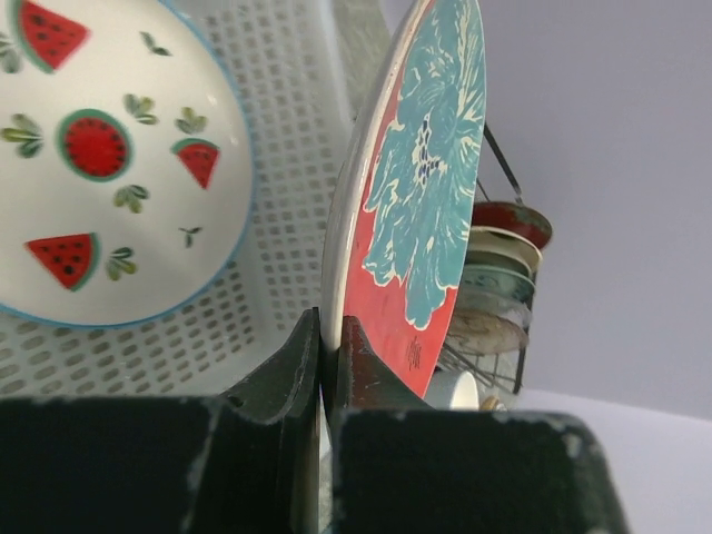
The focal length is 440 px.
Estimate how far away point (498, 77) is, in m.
0.528
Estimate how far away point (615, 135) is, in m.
0.519
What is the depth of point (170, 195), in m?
0.290
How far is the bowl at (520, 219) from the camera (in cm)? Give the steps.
True size ≈ 3.6 cm
Edge pixels: (509, 230), (518, 204)
Size in pixels = sqrt((518 - 509)^2 + (230 - 204)^2) = 28 px
Depth = focal length * true size / size in pixels = 440 * 3.6 / 28 = 56.6 cm
